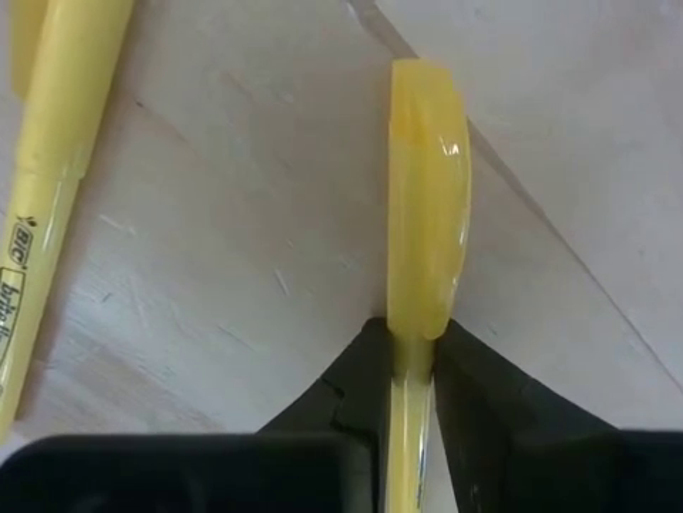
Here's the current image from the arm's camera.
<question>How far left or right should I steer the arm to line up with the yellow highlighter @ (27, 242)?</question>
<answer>Left by 67 millimetres</answer>
